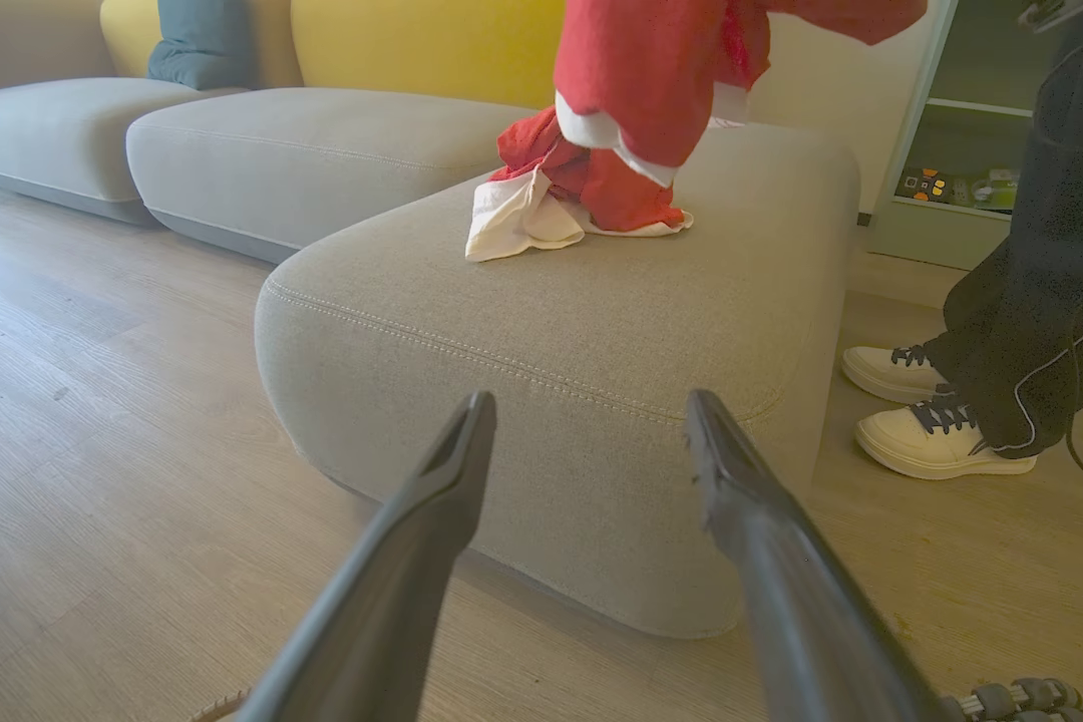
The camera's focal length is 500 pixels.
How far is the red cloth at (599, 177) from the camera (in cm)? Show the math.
Physical size ≈ 19.2 cm
Edges: (500, 135), (682, 212)
Size in pixels = √((682 - 500)² + (212 - 135)²) = 198 px
Distance = focal length · physical size / size in pixels = 500 · 19.2 / 198 = 48.5 cm
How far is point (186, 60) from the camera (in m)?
1.50
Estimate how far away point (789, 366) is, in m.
0.39
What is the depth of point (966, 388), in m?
0.73
